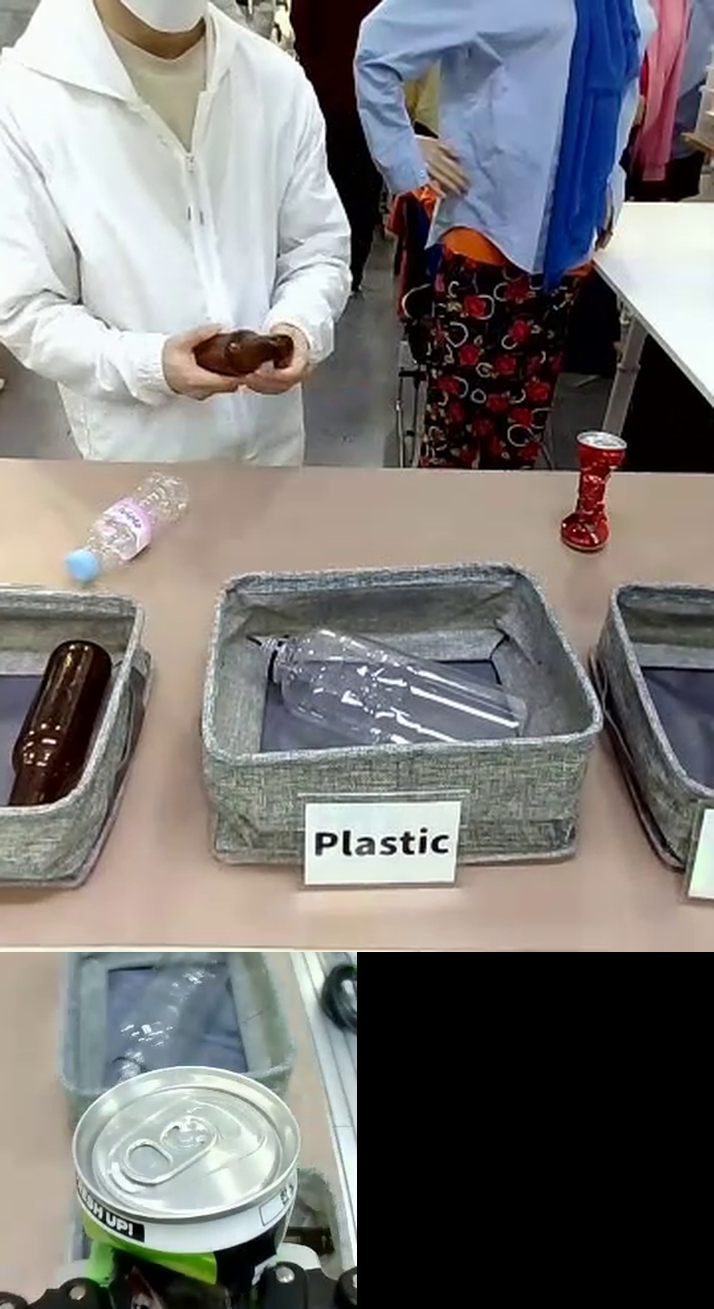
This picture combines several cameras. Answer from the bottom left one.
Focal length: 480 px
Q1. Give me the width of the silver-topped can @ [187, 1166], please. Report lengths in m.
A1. 0.053 metres.

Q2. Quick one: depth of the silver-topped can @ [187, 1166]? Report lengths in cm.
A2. 11.0 centimetres.

